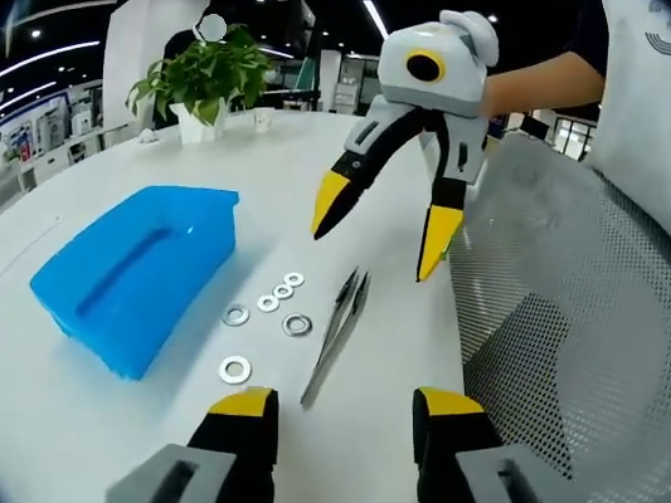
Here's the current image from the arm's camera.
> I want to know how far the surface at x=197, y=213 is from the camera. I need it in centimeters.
22.7 centimeters
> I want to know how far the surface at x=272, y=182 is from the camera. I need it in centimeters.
38.4 centimeters
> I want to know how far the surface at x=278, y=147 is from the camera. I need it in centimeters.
59.3 centimeters
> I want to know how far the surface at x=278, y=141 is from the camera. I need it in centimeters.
66.4 centimeters
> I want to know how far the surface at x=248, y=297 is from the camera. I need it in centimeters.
18.6 centimeters
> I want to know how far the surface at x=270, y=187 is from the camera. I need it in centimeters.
36.6 centimeters
